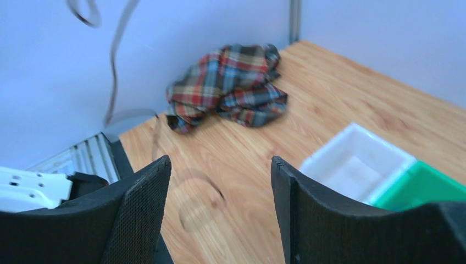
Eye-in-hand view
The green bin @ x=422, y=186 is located 42.0 cm from the end effector's fingertips.
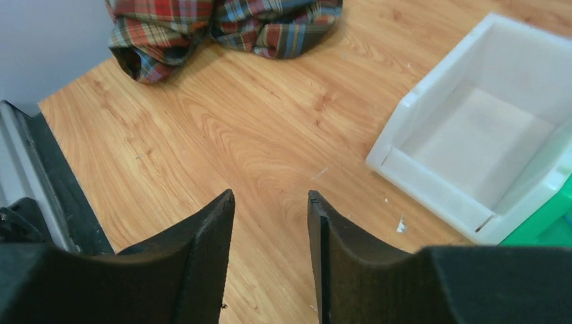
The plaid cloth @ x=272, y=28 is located 29.4 cm from the end effector's fingertips.
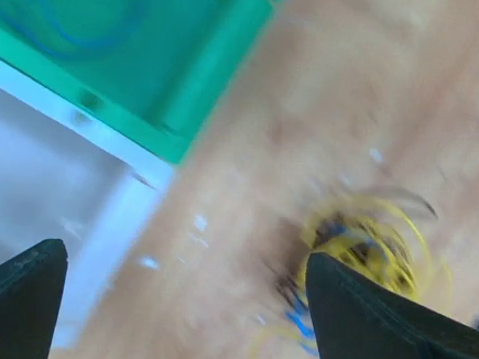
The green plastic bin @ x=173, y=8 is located 18.9 cm from the end effector's fingertips.
